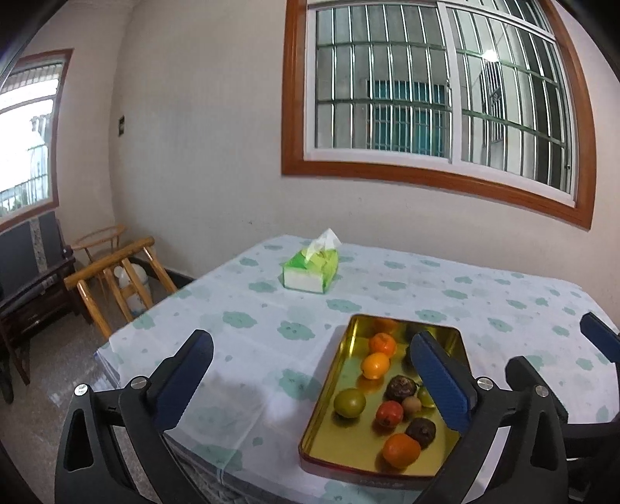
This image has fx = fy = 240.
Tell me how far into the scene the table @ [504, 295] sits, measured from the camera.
0.476 meters.
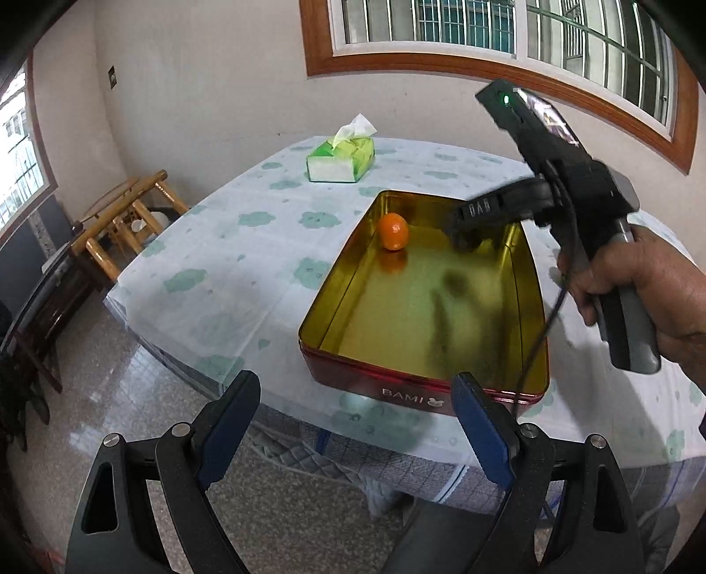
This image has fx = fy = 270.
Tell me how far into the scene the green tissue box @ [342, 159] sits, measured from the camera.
0.429 meters.
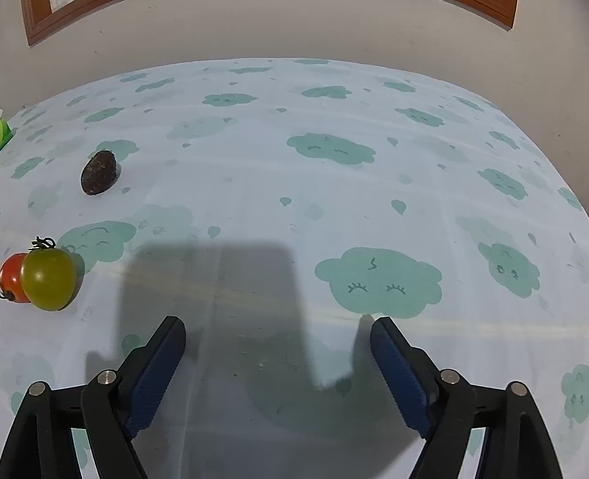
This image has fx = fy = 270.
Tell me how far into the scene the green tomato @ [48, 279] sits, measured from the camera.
0.096 meters.
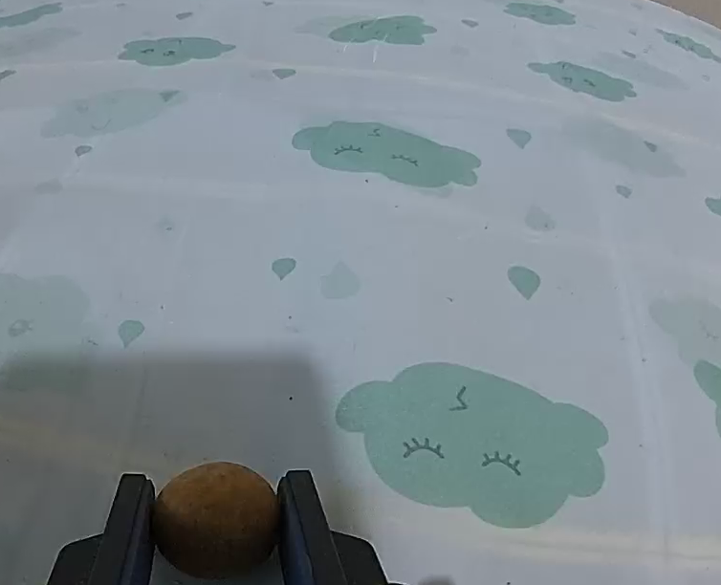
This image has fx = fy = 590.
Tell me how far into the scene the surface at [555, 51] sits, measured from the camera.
0.336 meters.
